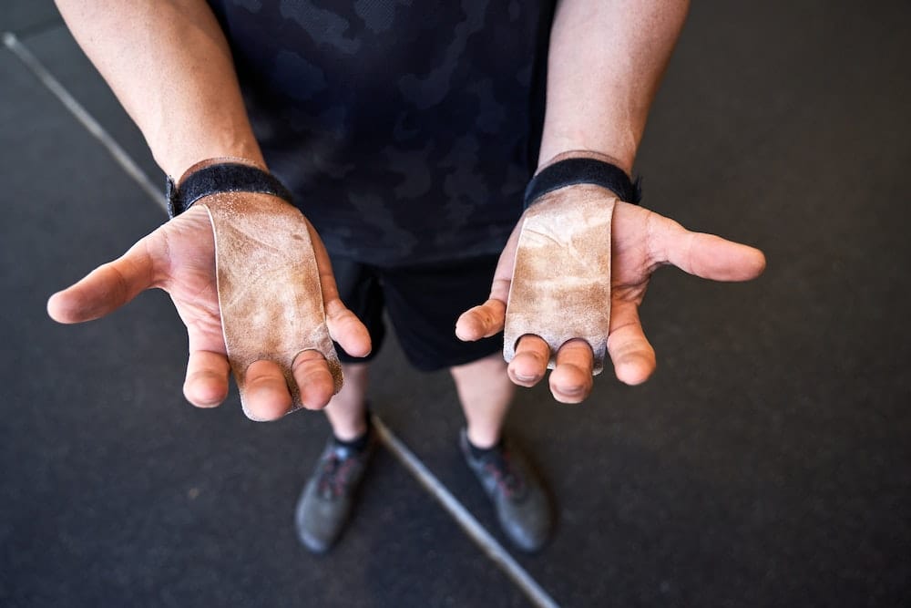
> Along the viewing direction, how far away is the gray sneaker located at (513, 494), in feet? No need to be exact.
4
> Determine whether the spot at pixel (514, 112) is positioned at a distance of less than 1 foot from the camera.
no
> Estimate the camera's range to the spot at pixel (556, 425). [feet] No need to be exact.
5
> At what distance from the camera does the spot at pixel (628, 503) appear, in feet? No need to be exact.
4
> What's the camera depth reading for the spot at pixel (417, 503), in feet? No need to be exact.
4
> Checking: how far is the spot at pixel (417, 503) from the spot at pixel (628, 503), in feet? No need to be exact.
1
